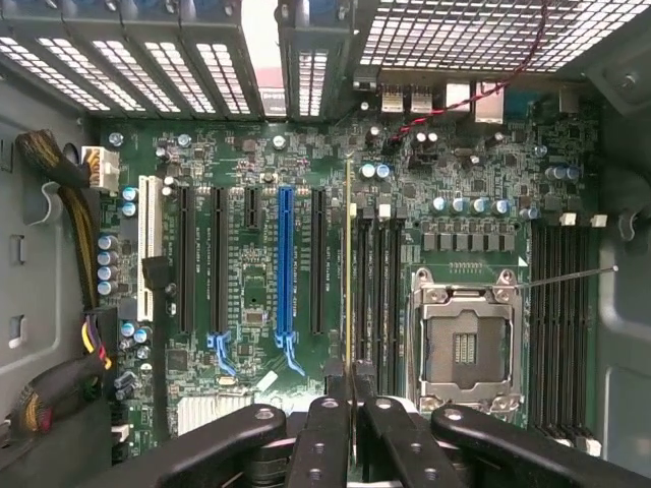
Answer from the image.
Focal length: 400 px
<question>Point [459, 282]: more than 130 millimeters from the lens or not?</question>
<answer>yes</answer>
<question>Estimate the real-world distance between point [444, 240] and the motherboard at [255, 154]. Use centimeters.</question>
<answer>around 13.0 centimeters</answer>
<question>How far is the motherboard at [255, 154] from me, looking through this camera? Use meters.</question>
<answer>around 0.251 meters</answer>
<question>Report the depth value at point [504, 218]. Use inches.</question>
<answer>around 10.2 inches</answer>
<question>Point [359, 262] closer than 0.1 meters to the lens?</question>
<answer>no</answer>
